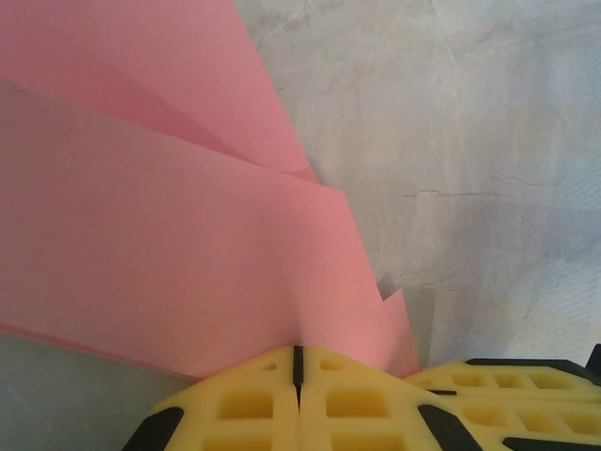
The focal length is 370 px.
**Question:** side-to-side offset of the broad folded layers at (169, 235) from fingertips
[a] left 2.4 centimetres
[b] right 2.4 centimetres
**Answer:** [a]

